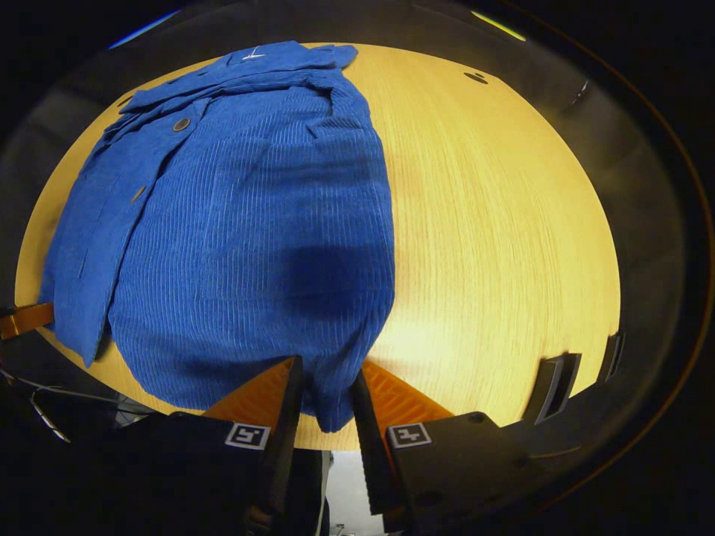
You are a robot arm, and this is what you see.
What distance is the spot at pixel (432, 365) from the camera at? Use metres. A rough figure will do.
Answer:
The camera is 0.14 m from the spot at pixel (432, 365).
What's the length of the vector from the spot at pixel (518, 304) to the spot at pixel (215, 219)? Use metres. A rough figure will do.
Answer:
They're about 0.24 m apart.
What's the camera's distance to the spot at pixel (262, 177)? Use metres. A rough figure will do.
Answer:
Depth: 0.15 m.
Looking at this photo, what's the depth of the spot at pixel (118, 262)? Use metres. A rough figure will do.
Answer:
0.12 m or so.
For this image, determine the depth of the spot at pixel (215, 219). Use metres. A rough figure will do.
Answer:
Estimated at 0.14 m.
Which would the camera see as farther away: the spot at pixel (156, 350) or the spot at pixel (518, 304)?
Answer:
I think the spot at pixel (518, 304).
